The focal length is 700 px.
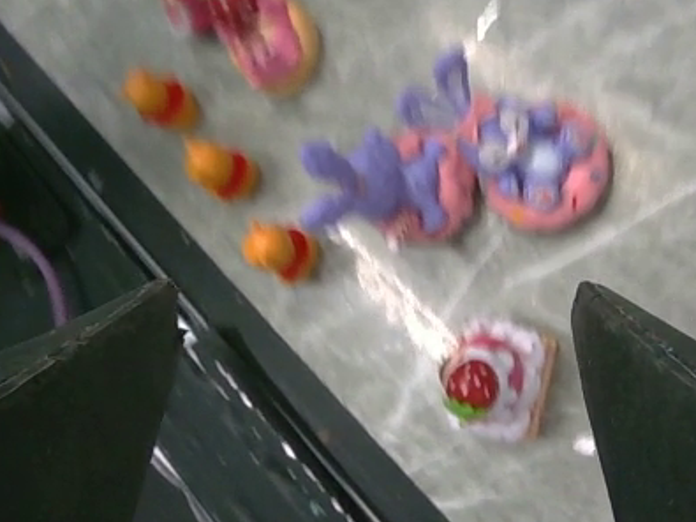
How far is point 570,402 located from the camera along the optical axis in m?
0.315

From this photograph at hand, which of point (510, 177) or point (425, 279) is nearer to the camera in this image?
point (510, 177)

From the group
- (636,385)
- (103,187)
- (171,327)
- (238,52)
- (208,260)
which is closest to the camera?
(636,385)

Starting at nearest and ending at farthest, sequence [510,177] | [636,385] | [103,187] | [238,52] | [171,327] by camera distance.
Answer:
1. [636,385]
2. [171,327]
3. [510,177]
4. [238,52]
5. [103,187]

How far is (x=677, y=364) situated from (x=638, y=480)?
0.92 inches

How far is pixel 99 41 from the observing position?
19.26 inches

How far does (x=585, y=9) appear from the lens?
330 mm

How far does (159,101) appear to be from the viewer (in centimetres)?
40.8

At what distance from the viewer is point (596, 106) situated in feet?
1.059

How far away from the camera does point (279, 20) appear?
379 millimetres

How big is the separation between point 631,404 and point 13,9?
0.570m

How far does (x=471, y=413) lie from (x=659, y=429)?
173 mm

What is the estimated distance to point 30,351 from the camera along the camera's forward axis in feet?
0.348

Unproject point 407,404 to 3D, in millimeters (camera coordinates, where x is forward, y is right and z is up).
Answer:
(353, 31, -72)

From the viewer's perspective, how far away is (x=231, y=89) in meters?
0.428

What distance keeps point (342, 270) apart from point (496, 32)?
15.0cm

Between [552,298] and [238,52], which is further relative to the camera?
[238,52]

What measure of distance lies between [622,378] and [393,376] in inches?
9.83

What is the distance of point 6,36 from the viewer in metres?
0.541

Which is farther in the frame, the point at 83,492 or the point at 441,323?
the point at 441,323

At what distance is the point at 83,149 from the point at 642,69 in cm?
36.7

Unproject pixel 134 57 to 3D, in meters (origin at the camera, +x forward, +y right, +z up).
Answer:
(0.471, -0.144, 0.138)

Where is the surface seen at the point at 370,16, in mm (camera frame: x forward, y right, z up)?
(388, 13, 140)
